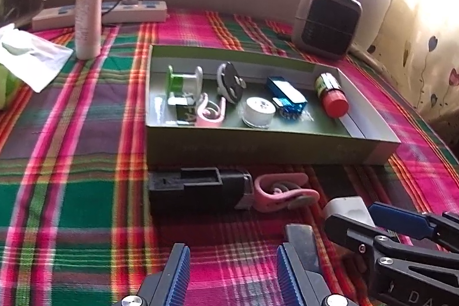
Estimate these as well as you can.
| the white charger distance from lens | 17.6 cm |
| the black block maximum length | 6.5 cm |
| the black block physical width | 2.9 cm |
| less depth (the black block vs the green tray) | the black block |
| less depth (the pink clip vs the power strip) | the pink clip |
